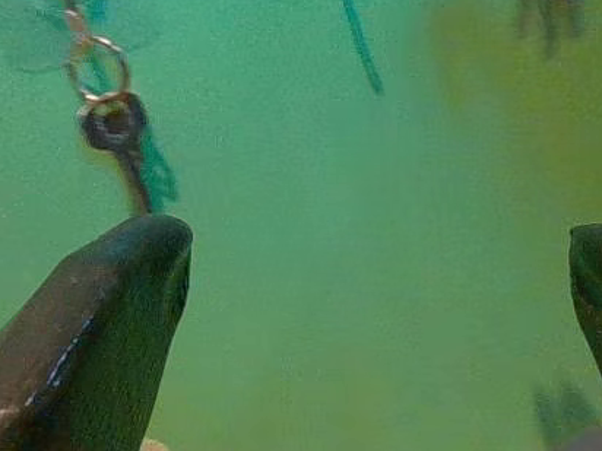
What distance separates pixel (440, 196) from the camera in mm? Tell me briefly.
Estimated at 263 mm.
What distance separates pixel (437, 263) from the camera in mm? Tell me briefly.
Estimated at 274 mm.
What distance separates pixel (139, 164) from the camera in mm? Tell me briefly.
Estimated at 219 mm.
